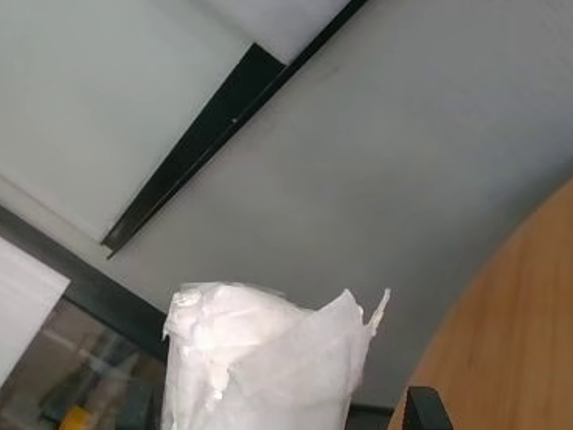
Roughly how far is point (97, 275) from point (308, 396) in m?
2.237

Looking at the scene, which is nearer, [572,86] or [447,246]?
[572,86]

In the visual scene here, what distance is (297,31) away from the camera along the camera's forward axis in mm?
645

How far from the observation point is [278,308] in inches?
5.48

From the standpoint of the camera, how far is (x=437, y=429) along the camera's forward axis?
0.149 m

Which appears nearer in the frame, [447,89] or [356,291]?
[447,89]

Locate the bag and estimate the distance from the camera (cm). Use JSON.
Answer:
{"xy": [255, 402], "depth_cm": 12.8}

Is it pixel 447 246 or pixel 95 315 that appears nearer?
pixel 447 246

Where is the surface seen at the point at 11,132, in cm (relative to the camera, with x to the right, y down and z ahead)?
(-66.5, -20.0, 144.1)

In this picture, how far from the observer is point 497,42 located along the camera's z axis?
0.571 metres

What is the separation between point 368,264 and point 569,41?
611mm

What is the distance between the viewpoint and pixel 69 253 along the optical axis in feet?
7.215

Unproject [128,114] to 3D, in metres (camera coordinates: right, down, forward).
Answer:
(-0.278, -0.176, 1.062)

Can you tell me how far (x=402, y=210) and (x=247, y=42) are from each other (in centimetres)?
32.8

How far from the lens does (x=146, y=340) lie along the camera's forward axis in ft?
7.497

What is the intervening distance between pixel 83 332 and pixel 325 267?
9.562 feet

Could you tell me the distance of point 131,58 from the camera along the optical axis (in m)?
0.901

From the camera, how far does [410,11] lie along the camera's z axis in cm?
58.5
